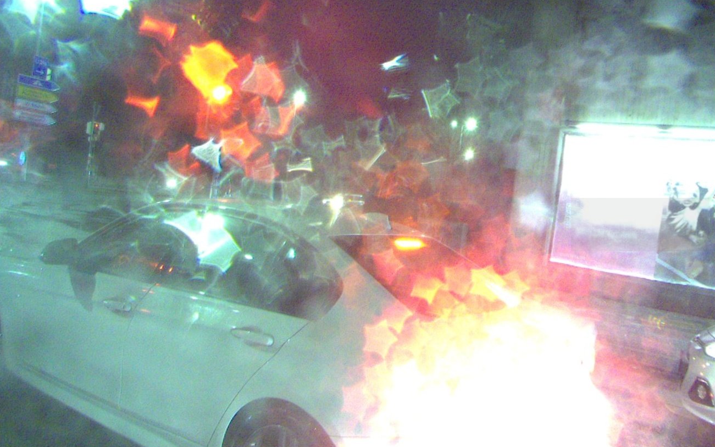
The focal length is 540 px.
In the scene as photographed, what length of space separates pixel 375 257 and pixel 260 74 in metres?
62.2

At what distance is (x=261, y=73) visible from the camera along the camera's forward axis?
6182 centimetres

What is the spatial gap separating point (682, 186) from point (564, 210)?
83.3 inches

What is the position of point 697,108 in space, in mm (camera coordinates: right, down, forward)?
(6134, -1993, 9321)

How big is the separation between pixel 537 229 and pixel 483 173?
633 cm

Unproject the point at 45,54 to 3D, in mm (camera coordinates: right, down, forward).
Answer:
(-14090, -7419, 25566)

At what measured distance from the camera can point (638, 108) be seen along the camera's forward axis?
9843mm

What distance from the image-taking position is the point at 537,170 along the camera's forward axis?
35.7ft

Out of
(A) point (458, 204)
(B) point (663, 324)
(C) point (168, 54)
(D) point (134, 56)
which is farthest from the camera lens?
(C) point (168, 54)

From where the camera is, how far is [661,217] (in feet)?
31.2

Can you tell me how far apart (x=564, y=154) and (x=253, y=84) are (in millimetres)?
55565

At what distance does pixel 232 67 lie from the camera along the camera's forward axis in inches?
2431

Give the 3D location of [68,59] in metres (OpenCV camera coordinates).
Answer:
(-13.38, -7.38, 26.16)

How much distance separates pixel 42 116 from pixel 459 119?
25.3 metres

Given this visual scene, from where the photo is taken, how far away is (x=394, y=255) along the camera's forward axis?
286 cm

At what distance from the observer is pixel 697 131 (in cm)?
879

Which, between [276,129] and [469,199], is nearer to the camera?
[469,199]

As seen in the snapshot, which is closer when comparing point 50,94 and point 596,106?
point 596,106

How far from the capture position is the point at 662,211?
9515 mm

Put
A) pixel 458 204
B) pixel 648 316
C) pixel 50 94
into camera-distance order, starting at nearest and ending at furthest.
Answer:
pixel 648 316, pixel 458 204, pixel 50 94

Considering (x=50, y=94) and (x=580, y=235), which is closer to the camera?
(x=580, y=235)

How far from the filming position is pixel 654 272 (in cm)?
956

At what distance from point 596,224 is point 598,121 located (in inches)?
76.9
